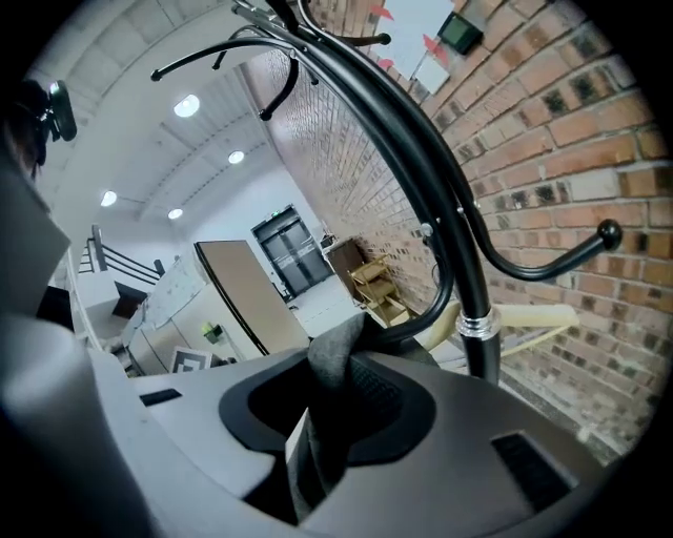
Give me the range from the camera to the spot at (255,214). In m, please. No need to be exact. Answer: About 4.81 m
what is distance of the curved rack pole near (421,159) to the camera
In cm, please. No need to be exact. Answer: About 9 cm
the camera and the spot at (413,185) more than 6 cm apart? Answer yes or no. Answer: Yes
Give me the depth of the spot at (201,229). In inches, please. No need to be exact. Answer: About 184 in
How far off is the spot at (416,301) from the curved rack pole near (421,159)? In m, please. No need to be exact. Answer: About 1.46 m
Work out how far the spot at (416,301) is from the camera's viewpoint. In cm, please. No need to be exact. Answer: About 133 cm
